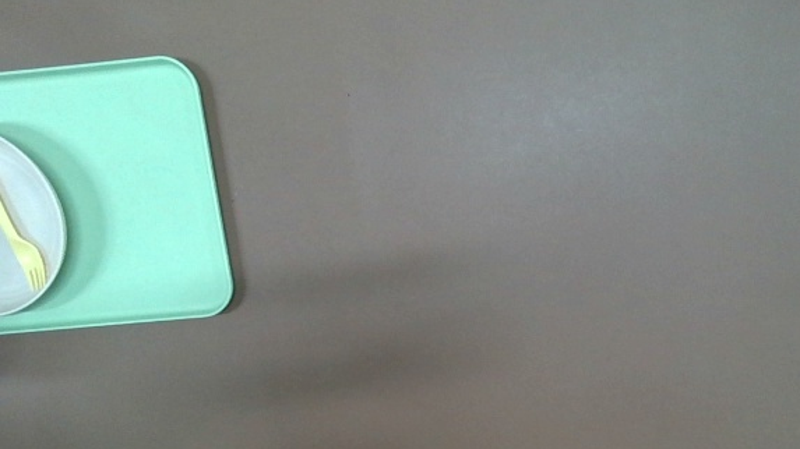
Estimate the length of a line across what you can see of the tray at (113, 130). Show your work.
Real size: about 26.9 cm
Edge pixels: (95, 64), (118, 324)
Size in pixels = sqrt((118 - 95)^2 + (324 - 64)^2) = 261 px
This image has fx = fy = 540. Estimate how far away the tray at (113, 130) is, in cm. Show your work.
Distance = focal length * real size / size in pixels = 540 * 26.9 / 261 = 55.7 cm
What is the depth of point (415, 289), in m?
0.577
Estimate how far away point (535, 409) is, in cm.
60.0
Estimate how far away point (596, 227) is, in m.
0.557
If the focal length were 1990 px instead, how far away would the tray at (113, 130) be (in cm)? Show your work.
Distance = focal length * real size / size in pixels = 1990 * 26.9 / 261 = 205.1 cm
